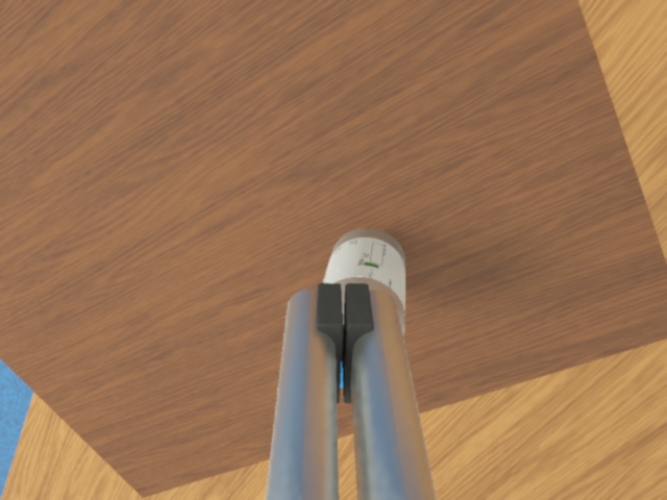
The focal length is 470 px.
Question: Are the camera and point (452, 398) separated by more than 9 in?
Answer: yep

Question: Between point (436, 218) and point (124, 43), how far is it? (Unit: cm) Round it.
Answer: The 3D distance between point (124, 43) and point (436, 218) comes to 22 cm.

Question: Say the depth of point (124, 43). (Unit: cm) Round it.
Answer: Along the camera's viewing axis, point (124, 43) is 28 cm out.

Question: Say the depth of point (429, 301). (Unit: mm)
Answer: From where the picture was taken, point (429, 301) is about 336 mm away.

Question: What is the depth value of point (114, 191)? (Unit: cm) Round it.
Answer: From the viewpoint of this photo, point (114, 191) is 33 cm away.

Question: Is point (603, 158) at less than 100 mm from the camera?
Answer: nope

